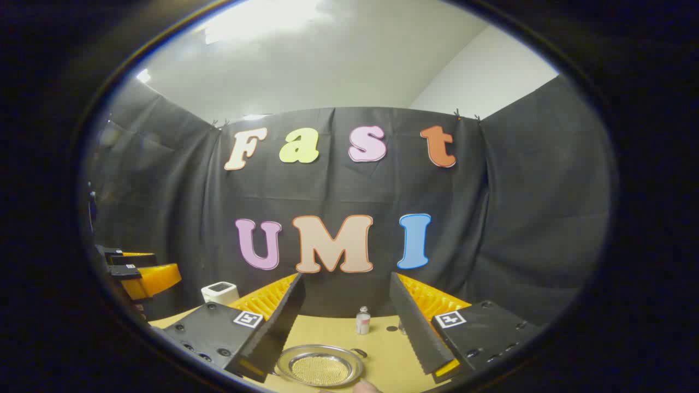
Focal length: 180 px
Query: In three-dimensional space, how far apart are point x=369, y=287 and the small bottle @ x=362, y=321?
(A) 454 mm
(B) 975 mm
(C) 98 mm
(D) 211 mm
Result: D
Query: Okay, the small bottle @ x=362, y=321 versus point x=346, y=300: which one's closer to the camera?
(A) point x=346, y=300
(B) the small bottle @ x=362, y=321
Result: B
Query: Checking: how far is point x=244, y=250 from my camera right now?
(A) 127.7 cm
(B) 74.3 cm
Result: B
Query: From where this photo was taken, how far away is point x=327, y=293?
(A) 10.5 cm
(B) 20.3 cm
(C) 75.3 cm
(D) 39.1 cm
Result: C
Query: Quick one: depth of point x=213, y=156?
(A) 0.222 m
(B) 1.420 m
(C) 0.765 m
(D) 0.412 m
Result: C
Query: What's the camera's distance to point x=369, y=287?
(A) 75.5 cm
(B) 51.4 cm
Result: A
